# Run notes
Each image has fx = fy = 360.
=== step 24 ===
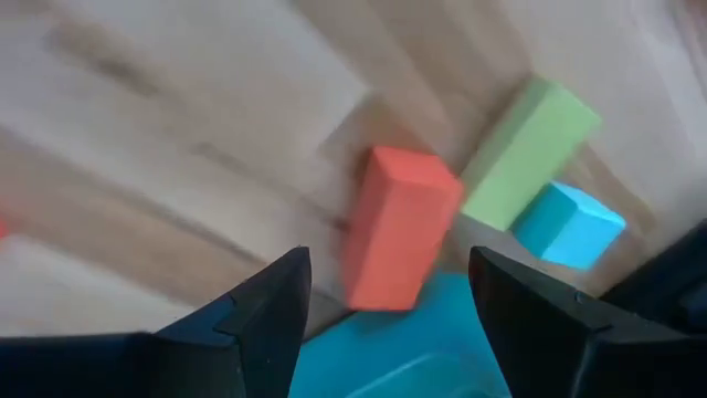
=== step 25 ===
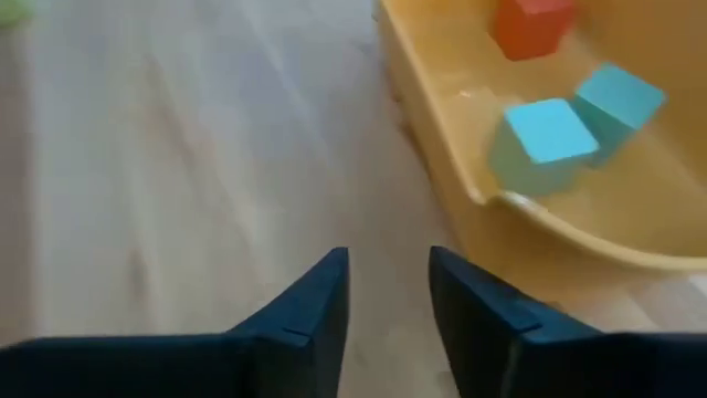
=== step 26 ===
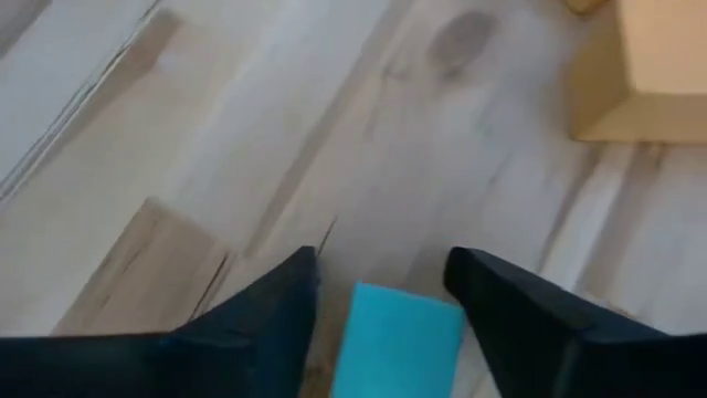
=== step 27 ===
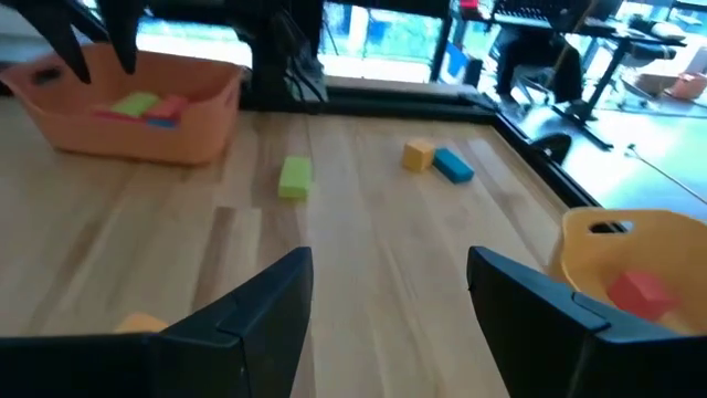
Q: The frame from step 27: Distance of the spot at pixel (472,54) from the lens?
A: 245.8 cm.
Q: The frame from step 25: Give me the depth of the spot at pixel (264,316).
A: 6.5 cm.
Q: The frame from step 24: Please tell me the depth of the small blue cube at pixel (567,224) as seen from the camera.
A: 15.2 cm.
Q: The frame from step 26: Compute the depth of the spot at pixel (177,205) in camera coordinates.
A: 9.5 cm.
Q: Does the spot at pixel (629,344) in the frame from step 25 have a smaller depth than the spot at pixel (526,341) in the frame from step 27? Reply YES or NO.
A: YES.
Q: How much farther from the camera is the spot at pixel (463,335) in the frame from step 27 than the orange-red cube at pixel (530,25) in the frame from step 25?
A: 7.6 cm.
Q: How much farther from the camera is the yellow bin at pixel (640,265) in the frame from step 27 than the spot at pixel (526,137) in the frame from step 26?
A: 23.9 cm.
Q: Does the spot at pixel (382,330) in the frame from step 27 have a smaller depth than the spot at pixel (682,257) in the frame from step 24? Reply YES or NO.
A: NO.
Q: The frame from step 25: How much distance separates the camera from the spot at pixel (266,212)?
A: 16.9 cm.
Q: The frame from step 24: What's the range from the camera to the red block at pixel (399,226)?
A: 13.3 cm.
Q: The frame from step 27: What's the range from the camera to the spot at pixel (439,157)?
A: 46.5 cm.
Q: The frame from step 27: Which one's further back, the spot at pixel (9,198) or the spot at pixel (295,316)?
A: The spot at pixel (9,198).
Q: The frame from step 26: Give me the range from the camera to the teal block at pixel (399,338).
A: 7.8 cm.
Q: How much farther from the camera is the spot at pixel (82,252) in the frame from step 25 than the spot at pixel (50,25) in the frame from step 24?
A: 5.4 cm.
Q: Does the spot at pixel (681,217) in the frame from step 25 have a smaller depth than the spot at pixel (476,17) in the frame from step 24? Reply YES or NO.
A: NO.
